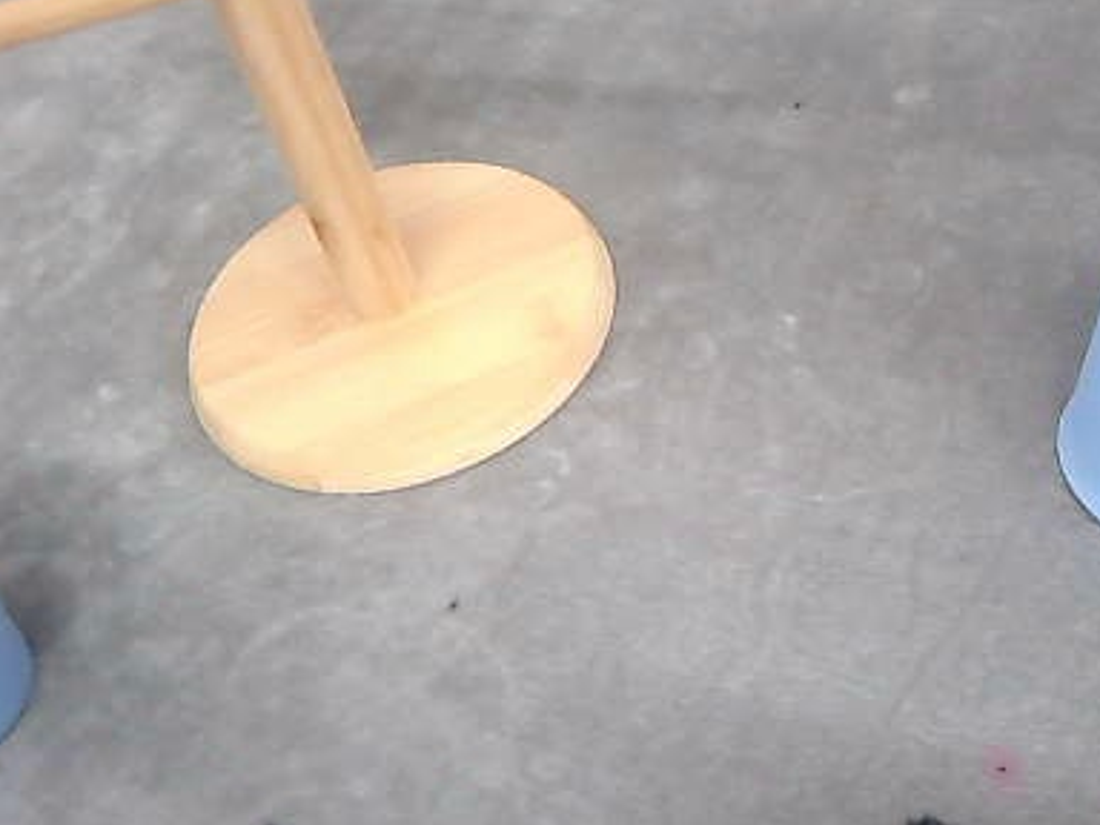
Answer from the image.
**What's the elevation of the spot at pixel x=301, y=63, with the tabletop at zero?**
4.2 in

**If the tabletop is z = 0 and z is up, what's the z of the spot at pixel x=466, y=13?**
0.0 in

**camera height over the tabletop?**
11.9 in

